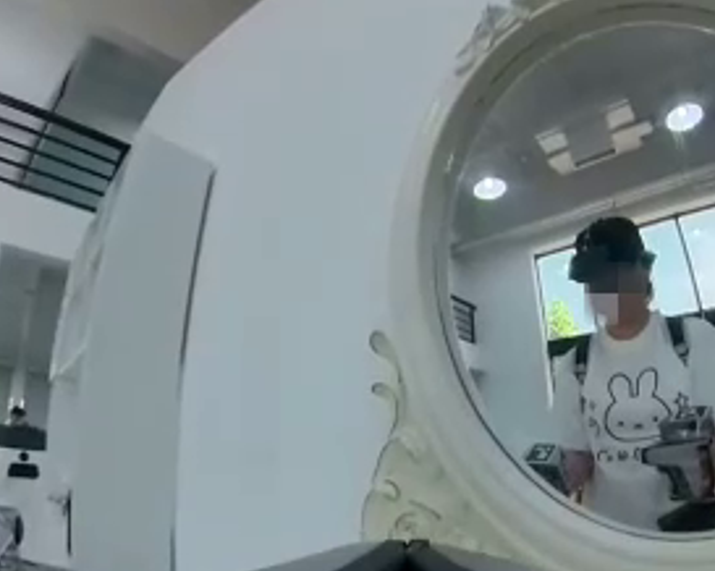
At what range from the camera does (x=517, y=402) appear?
1.138 feet

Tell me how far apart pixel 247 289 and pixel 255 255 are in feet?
0.249

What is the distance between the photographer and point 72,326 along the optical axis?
1334 millimetres

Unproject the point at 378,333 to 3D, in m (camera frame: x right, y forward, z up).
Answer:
(0.023, 0.449, -0.055)

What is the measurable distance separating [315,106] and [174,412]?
813mm

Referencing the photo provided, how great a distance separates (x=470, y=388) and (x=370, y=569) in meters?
0.309

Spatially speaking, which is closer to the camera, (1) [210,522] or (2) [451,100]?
(2) [451,100]

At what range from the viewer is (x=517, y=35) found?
17.39 inches

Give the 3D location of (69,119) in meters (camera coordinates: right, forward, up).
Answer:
(-2.718, 3.306, 1.616)

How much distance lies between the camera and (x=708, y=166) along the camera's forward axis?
0.960ft

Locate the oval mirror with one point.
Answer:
(669, 278)

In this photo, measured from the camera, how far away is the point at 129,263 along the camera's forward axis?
38.52 inches

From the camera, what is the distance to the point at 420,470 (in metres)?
0.370

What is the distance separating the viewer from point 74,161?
10.834 ft

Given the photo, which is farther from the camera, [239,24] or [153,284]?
[239,24]

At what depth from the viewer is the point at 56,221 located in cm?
276.9

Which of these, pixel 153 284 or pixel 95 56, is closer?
pixel 153 284

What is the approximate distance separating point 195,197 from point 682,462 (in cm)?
126.5
